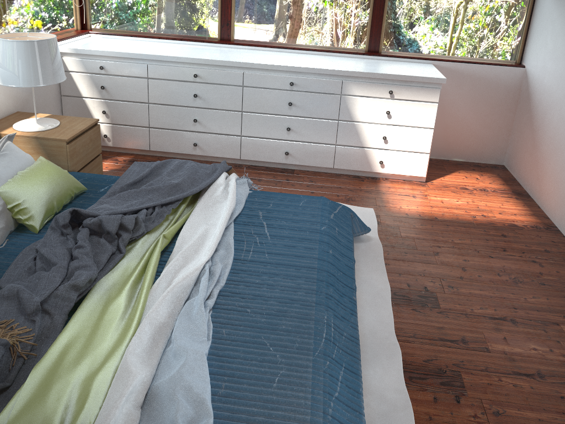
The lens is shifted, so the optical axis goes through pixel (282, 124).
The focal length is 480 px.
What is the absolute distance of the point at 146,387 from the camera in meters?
1.48

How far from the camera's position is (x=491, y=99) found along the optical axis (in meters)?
4.25

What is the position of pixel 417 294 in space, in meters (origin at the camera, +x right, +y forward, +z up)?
(0.72, 2.57, -0.91)

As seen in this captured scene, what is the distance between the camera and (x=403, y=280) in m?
2.68

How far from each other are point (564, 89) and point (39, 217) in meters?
3.46

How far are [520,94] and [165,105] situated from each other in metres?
3.05

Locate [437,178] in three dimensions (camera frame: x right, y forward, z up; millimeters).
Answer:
(1304, 4041, -453)

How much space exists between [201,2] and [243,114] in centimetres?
120

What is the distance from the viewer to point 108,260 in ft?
6.75

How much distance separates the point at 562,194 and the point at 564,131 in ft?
1.45

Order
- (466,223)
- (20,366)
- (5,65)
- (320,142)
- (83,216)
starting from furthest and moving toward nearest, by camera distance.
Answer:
1. (320,142)
2. (466,223)
3. (5,65)
4. (83,216)
5. (20,366)

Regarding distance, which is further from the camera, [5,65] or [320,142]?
[320,142]

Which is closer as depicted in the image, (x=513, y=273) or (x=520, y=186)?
(x=513, y=273)

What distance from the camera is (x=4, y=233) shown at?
228 cm

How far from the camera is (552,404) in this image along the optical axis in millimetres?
1957

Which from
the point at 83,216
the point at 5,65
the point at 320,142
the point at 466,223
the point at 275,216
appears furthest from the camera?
the point at 320,142

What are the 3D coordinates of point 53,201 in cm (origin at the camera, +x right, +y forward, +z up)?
(-117, 247, -39)

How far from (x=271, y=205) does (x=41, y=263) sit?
1.25m

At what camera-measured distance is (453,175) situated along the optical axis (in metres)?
4.12

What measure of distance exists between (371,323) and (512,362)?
0.63 m

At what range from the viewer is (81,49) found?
12.7 feet

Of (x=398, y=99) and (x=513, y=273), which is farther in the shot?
(x=398, y=99)

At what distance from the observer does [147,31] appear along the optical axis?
450 cm
